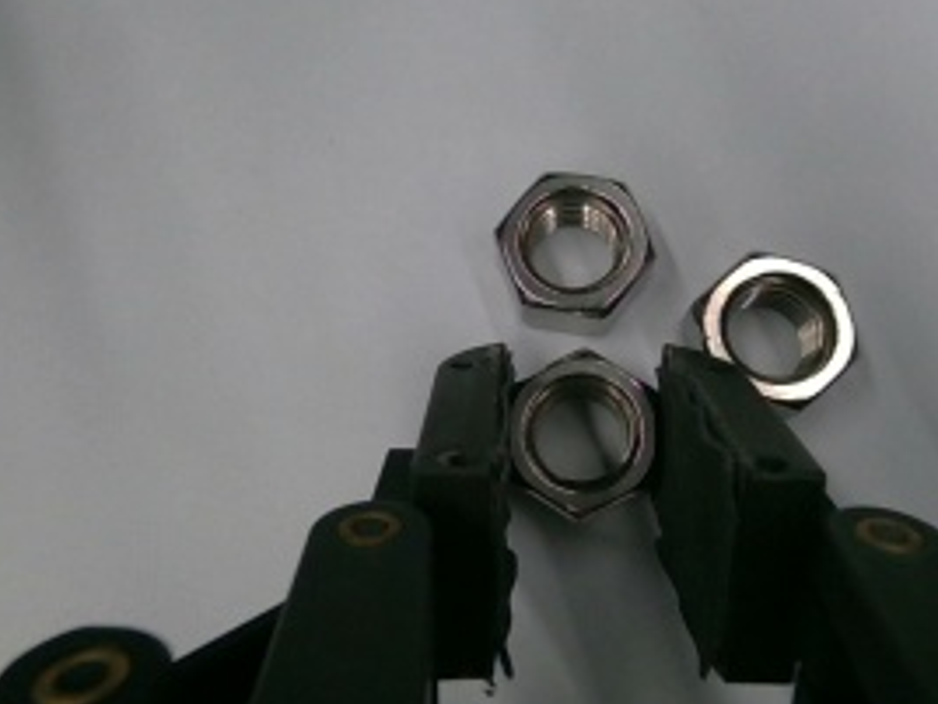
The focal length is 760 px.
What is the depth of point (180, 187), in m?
0.128
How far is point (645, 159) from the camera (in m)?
0.122
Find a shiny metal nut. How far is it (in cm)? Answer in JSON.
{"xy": [582, 376], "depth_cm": 9.1}
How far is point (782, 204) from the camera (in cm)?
11.9
